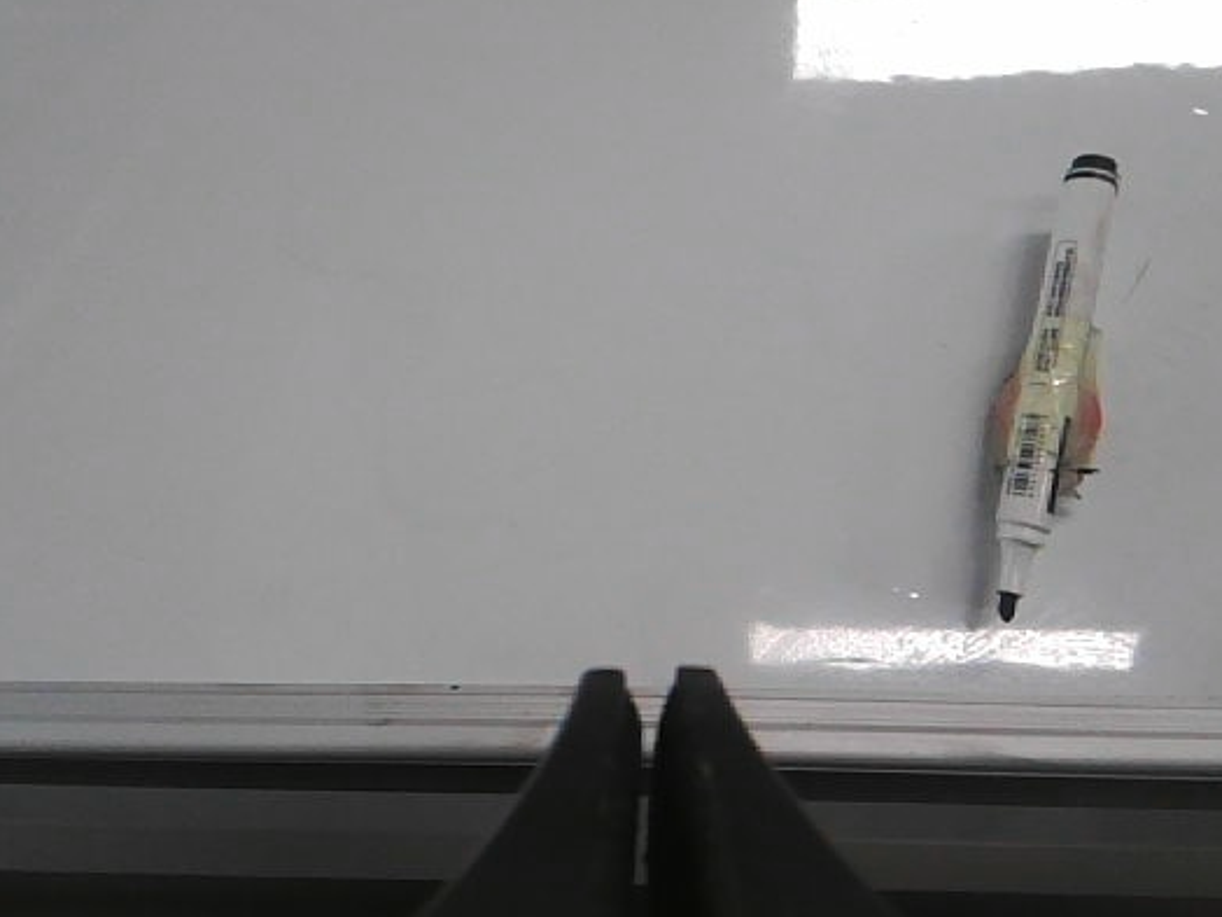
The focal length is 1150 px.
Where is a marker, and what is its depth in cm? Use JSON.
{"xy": [1050, 400], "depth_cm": 32.0}
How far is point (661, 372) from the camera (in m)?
0.348
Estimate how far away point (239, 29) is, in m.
0.381
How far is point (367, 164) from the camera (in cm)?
36.8
